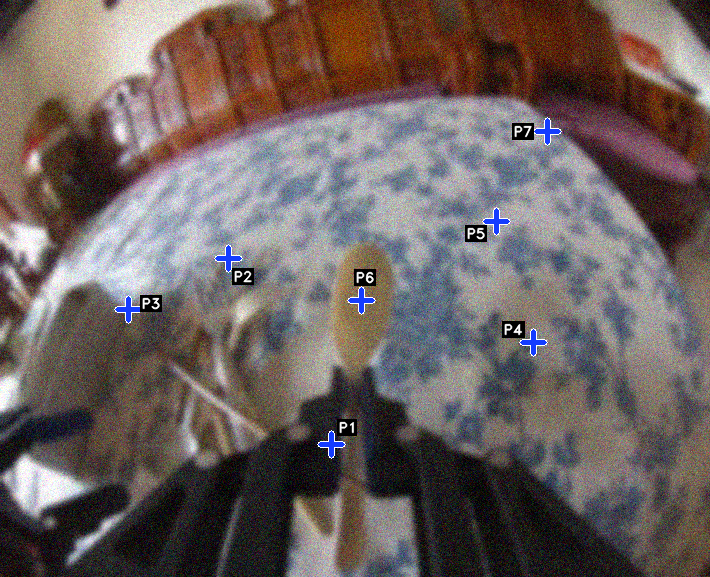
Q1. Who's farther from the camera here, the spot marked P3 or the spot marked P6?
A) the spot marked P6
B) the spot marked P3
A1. B

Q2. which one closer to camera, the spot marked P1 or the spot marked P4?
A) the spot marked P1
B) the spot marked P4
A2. A

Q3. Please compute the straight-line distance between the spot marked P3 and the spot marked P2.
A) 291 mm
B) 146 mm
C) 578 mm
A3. B

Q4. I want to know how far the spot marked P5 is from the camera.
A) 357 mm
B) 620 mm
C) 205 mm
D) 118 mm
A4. C

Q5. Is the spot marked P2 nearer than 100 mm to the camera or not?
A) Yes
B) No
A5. B

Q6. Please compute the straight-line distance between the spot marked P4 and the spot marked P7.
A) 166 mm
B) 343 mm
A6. B

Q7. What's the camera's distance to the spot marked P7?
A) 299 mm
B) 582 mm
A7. A

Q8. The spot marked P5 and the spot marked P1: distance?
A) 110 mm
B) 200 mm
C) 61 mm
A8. B

